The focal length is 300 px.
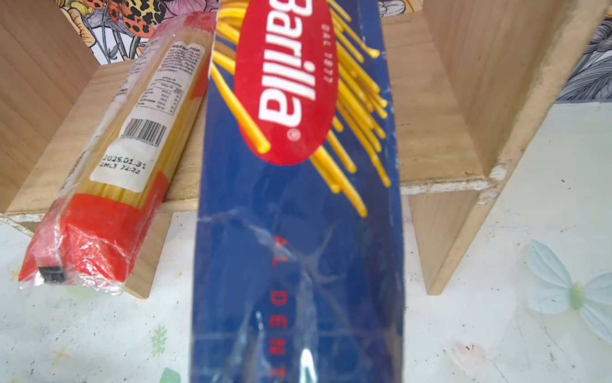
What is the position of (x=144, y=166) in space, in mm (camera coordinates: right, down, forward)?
(-114, -16, 209)

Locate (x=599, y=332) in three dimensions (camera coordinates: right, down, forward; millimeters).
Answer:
(301, 136, 324)

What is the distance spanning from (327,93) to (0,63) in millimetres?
324

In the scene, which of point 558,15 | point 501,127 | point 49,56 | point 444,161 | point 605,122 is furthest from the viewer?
point 605,122

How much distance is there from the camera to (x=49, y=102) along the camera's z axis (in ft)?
0.96

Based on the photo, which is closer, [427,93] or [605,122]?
[427,93]

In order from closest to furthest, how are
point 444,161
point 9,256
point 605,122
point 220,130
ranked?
point 220,130 < point 444,161 < point 605,122 < point 9,256

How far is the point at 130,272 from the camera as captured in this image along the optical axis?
183mm

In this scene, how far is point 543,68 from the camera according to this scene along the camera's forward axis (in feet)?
0.45

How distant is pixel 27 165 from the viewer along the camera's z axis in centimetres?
26.6

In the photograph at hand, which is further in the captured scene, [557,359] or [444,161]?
[557,359]

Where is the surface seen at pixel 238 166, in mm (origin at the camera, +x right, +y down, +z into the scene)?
(-17, -6, 75)

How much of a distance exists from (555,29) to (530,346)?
0.32m

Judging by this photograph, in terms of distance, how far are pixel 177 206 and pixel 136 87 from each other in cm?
10.9

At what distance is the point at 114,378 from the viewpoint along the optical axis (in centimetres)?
36.5

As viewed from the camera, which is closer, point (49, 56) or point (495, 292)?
point (49, 56)

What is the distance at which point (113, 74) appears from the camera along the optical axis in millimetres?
341

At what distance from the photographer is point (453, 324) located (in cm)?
34.7

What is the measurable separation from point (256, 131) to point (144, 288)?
0.42 m

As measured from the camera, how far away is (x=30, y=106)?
0.895 feet

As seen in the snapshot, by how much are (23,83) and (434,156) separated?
1.176ft

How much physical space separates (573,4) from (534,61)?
0.083ft

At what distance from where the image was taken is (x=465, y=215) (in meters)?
0.23
